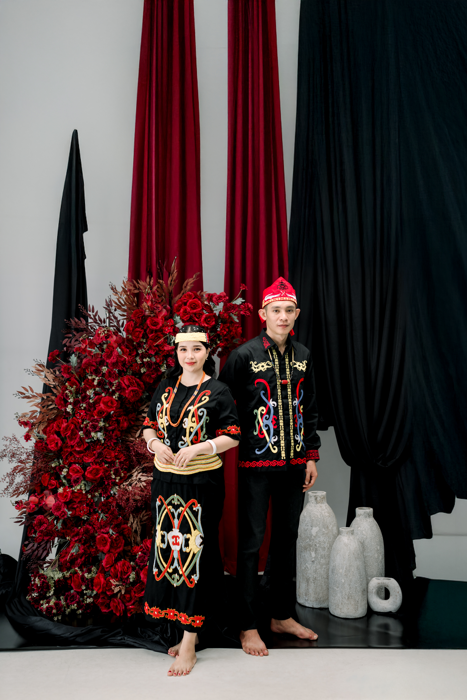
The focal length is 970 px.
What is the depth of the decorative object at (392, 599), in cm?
520.0
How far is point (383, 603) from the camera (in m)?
5.157
